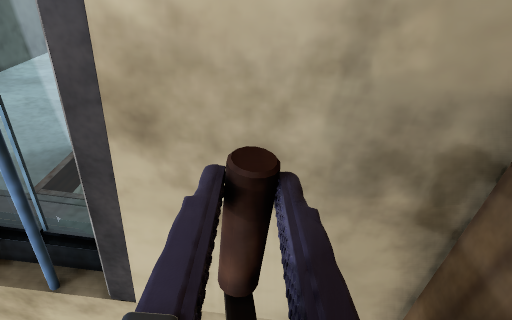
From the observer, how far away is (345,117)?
1.130 feet

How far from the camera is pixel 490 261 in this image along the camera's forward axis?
1.102ft

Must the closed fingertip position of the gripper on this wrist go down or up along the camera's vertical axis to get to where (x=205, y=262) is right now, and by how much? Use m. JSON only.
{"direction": "down", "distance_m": 0.019}

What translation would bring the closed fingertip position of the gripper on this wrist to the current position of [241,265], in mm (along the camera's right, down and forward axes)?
(-5, 48, 7)

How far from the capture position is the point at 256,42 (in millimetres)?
306

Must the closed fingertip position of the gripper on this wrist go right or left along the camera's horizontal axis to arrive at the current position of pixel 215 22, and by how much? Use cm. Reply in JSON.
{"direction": "left", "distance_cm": 3.6}

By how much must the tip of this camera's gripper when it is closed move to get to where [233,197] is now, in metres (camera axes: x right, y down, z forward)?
(-0.008, 0.006, -0.017)

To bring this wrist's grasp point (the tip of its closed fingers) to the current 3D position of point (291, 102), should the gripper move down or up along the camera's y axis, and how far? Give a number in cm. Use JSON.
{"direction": "up", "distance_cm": 7.5}

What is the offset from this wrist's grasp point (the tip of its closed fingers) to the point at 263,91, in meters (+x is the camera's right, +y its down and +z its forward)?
(0.011, -0.086, 0.166)

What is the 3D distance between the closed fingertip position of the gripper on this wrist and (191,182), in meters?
0.255

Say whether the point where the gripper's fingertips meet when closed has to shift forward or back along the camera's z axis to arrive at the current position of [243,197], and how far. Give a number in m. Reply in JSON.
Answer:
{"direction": "back", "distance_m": 0.020}

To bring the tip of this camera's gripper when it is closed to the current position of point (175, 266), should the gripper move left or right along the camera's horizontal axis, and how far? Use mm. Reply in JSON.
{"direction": "left", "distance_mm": 20}

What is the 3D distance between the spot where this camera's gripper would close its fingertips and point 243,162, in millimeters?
24

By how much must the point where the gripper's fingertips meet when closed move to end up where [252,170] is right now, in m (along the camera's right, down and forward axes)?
(0.001, -0.007, -0.026)

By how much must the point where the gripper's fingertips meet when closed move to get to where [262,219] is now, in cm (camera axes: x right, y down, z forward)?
(0.6, 1.8, -0.9)

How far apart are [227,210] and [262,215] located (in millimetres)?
18

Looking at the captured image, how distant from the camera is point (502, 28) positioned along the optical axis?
0.939ft

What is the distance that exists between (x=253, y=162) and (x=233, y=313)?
0.099 m

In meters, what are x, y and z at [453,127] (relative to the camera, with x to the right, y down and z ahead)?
(0.219, -0.036, 0.343)

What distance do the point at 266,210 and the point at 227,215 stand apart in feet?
0.068
